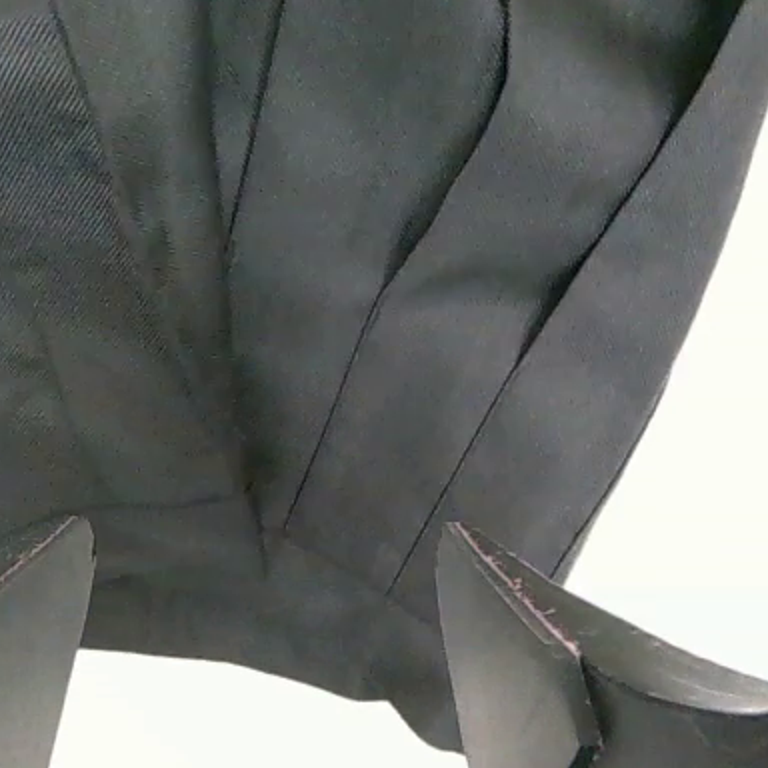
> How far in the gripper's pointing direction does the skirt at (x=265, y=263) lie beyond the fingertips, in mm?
Approximately 83 millimetres.
